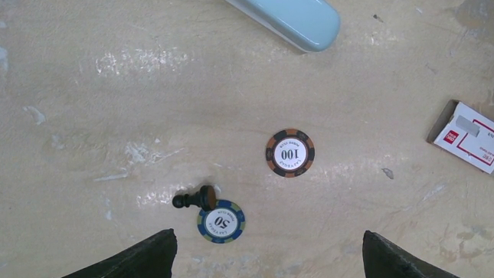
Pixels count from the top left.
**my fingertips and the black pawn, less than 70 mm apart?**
No

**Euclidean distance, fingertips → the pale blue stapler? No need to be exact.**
The pale blue stapler is 137 mm away.

